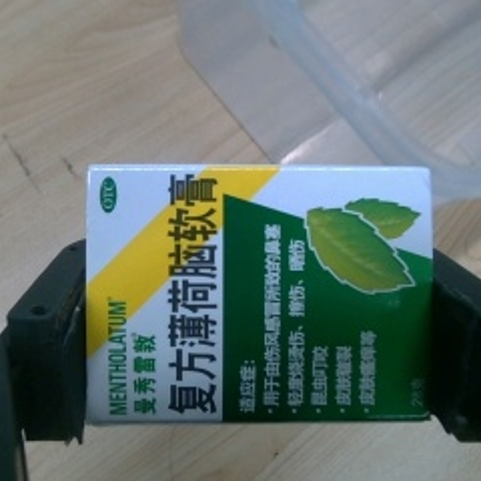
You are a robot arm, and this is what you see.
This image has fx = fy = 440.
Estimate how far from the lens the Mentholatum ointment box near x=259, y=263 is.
approximately 7.6 centimeters
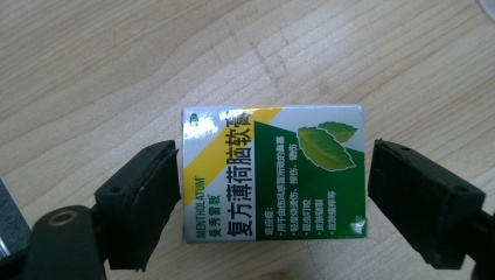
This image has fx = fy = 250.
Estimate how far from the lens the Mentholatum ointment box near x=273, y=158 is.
approximately 8.0 centimeters
